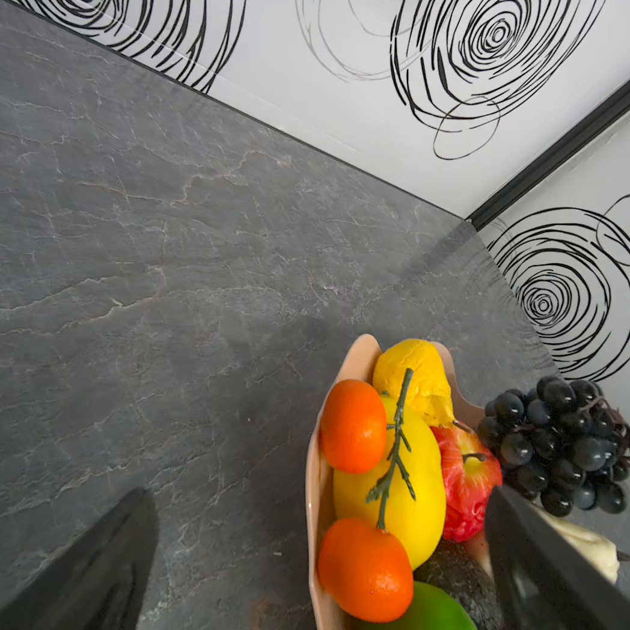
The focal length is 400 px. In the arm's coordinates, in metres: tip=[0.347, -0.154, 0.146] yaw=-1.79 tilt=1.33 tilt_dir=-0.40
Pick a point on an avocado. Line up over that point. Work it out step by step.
Avocado: pixel (449, 571)
Where the gripper would land: (121, 609)
Error right in the image ≈ 0.155 m
Error up in the image ≈ 0.022 m
Image right, in the arm's axes = (cos(yaw), sin(yaw)) = (cos(-1.79), sin(-1.79)) = (-0.217, -0.976)
Image up, in the arm's axes = (-sin(yaw), cos(yaw)) = (0.976, -0.217)
Move = error right × image right + error up × image up = 0.155 × (-0.217, -0.976) + 0.022 × (0.976, -0.217) = (-0.012, -0.156) m
Goal = tip + move = (0.347, -0.154) + (-0.012, -0.156) = (0.335, -0.310) m
Length of the move = √((-0.012)² + (-0.156)²) = 0.156 m
Already lined up (within 0.02 m)? 0.156 ≥ 0.02, so no
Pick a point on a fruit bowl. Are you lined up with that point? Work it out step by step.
Fruit bowl: pixel (365, 350)
Where the gripper would land: (121, 609)
Error right in the image ≈ 0.100 m
Error up in the image ≈ 0.136 m
Image right, in the arm's axes = (cos(yaw), sin(yaw)) = (cos(-1.79), sin(-1.79)) = (-0.217, -0.976)
Image up, in the arm's axes = (-sin(yaw), cos(yaw)) = (0.976, -0.217)
Move = error right × image right + error up × image up = 0.100 × (-0.217, -0.976) + 0.136 × (0.976, -0.217) = (0.111, -0.127) m
Goal = tip + move = (0.347, -0.154) + (0.111, -0.127) = (0.458, -0.281) m
Length of the move = √(0.111² + (-0.127)²) = 0.169 m
Lined up (within 0.02 m)? 0.169 ≥ 0.02, so no
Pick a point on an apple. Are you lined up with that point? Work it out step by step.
Apple: pixel (473, 475)
Where the gripper would land: (121, 609)
Error right in the image ≈ 0.167 m
Error up in the image ≈ 0.067 m
Image right, in the arm's axes = (cos(yaw), sin(yaw)) = (cos(-1.79), sin(-1.79)) = (-0.217, -0.976)
Image up, in the arm's axes = (-sin(yaw), cos(yaw)) = (0.976, -0.217)
Move = error right × image right + error up × image up = 0.167 × (-0.217, -0.976) + 0.067 × (0.976, -0.217) = (0.029, -0.178) m
Goal = tip + move = (0.347, -0.154) + (0.029, -0.178) = (0.376, -0.332) m
Length of the move = √(0.029² + (-0.178)²) = 0.180 m
Lined up (within 0.02 m)? 0.180 ≥ 0.02, so no
